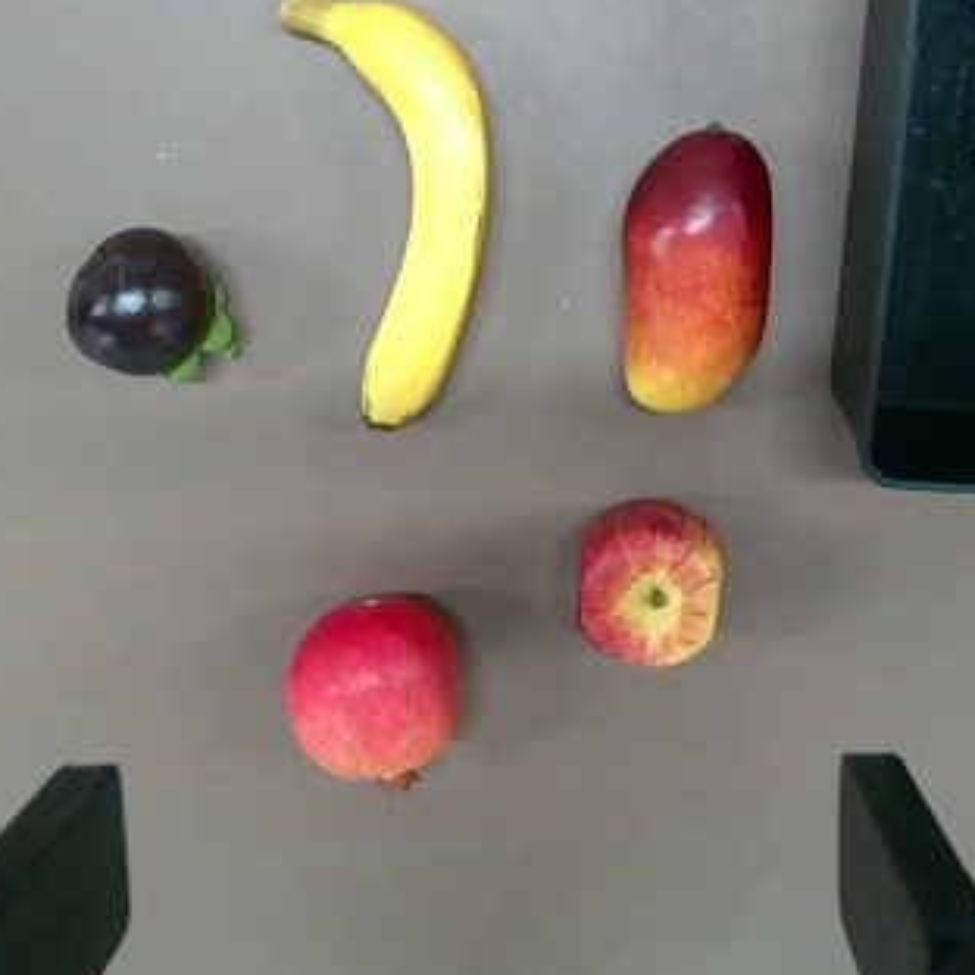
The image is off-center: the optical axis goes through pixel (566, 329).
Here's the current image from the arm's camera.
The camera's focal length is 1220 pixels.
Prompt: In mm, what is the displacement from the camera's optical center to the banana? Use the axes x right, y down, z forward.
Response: (-68, -114, 498)

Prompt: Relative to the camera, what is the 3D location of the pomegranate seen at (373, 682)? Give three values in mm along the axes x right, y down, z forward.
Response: (-82, 150, 512)

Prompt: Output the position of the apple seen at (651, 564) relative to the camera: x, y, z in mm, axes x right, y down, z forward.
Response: (36, 99, 510)

